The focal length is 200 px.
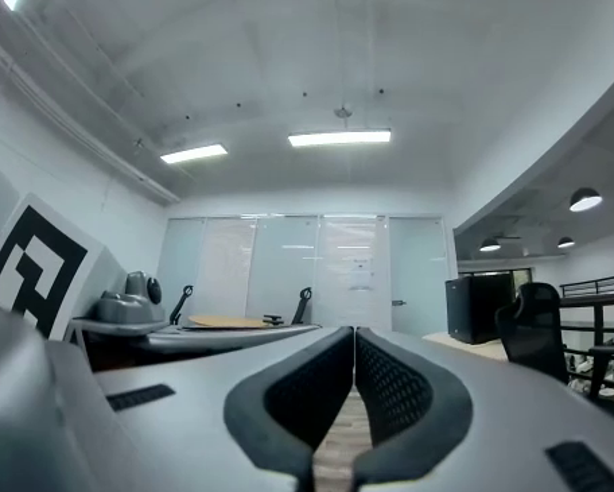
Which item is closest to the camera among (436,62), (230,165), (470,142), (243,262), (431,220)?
(436,62)

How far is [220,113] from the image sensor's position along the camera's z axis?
289.6 cm

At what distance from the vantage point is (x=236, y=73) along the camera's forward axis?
7.257ft

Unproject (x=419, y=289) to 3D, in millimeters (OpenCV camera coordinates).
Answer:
(1570, 647, 2573)

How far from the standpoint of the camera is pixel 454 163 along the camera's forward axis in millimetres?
2499

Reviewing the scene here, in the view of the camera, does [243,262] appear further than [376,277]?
Yes

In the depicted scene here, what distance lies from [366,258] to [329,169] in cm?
169.0

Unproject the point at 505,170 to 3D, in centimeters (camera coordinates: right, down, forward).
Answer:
(193.4, -74.7, 132.0)

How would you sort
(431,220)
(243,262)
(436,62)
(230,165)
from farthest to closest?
(230,165), (243,262), (431,220), (436,62)

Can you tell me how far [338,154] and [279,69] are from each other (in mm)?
1597

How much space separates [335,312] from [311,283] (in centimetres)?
52.8

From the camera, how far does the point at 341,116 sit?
69.87 inches

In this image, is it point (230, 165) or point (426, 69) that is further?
point (230, 165)

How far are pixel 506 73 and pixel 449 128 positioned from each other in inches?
50.85

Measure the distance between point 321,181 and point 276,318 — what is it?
7.420 ft

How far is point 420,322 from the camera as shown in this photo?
2.47 meters

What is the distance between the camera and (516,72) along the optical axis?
0.83m

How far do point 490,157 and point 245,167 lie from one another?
4023mm

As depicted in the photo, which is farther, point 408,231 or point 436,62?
point 408,231

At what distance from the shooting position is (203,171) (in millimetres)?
4145

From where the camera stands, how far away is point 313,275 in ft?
9.75

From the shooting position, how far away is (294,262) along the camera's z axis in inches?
121.94

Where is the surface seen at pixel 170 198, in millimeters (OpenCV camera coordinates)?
(-2950, -937, 4082)
